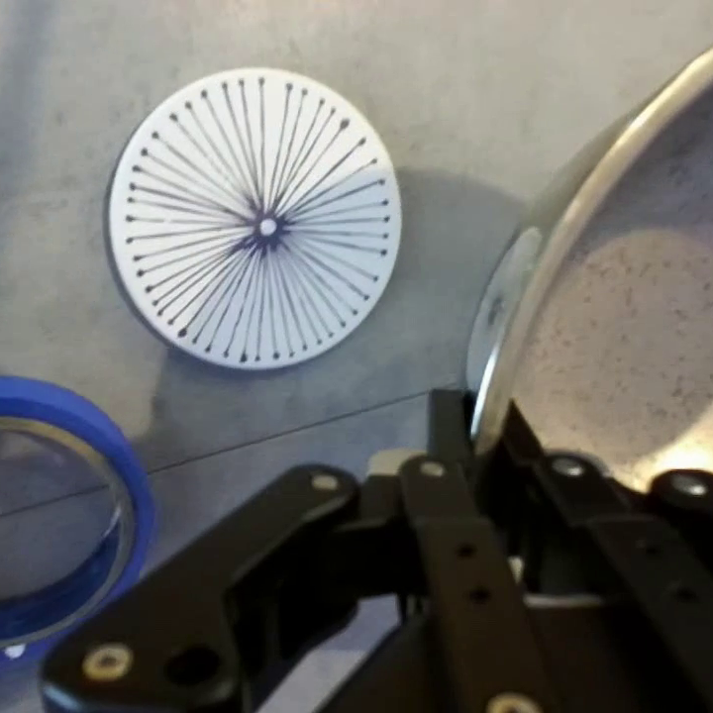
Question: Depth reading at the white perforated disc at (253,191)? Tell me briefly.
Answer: About 9.8 inches.

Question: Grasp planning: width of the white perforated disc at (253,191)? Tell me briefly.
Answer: Looks like 4.1 inches.

